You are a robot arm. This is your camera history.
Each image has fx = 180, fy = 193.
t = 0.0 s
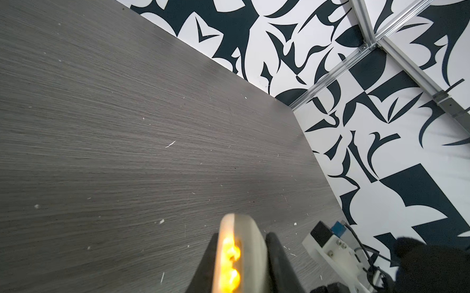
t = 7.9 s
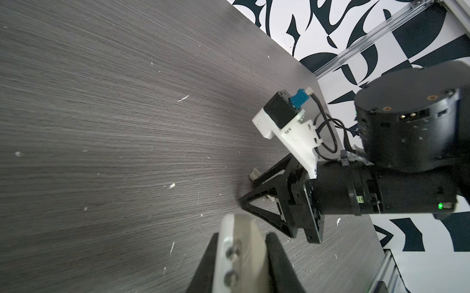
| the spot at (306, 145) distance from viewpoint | 19.6 cm |
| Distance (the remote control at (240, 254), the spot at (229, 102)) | 27.6 cm |
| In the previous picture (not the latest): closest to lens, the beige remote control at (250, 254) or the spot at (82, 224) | the beige remote control at (250, 254) |
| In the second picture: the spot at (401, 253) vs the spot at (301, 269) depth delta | 30.2 cm |
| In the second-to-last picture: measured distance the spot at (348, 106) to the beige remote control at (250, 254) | 88.8 cm |
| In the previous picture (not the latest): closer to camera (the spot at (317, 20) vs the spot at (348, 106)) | the spot at (317, 20) |
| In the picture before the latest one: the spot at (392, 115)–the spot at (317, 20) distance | 44.4 cm |
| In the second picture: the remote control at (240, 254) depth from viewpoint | 6.8 cm |
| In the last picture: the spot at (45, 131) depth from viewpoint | 15.1 cm |
